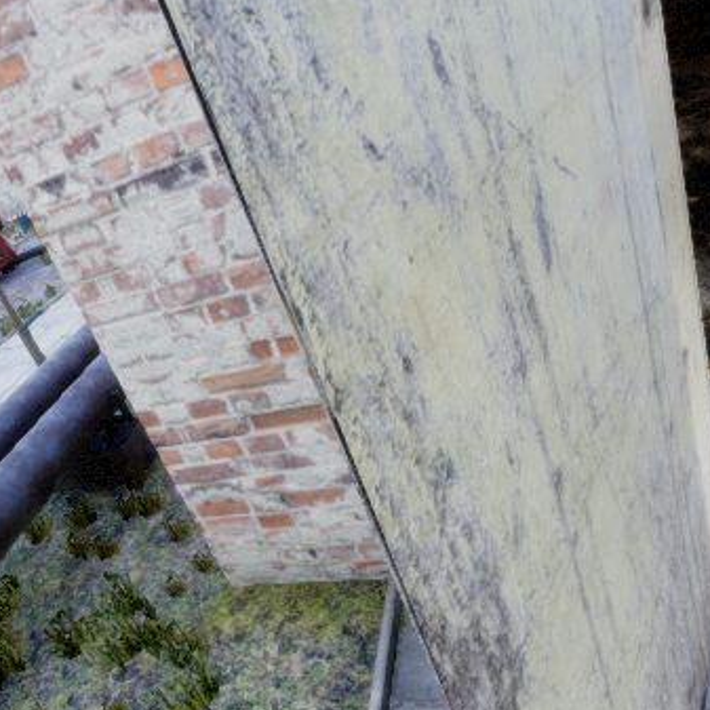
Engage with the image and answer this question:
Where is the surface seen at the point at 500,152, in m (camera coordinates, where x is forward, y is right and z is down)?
(1.70, 0.34, -0.49)

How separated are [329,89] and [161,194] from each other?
299 cm

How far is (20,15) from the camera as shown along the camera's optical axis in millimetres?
3429

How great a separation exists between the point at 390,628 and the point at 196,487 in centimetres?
171

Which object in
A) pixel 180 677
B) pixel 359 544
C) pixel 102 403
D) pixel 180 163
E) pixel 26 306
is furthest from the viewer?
pixel 26 306

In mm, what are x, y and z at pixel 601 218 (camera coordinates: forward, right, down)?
(2360, 782, -449)

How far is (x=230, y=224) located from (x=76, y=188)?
999 millimetres

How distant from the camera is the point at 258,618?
5.19 metres

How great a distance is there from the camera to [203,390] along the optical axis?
456 cm

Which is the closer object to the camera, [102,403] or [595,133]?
[595,133]

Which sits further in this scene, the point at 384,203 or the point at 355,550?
the point at 355,550

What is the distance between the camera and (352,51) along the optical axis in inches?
46.5

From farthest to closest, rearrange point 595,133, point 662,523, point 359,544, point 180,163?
1. point 359,544
2. point 180,163
3. point 662,523
4. point 595,133

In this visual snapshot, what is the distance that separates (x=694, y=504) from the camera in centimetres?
355

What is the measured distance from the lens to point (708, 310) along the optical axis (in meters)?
6.83

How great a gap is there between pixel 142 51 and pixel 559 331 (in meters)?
2.71

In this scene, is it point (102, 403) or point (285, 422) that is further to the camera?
point (102, 403)

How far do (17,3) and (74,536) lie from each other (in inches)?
210

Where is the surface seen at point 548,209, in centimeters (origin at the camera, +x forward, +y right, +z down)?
(196, 51, -40)

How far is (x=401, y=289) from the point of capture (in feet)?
4.30

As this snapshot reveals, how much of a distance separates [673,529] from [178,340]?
9.61 feet

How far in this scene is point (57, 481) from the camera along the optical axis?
6233mm

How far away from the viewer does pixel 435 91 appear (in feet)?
4.68
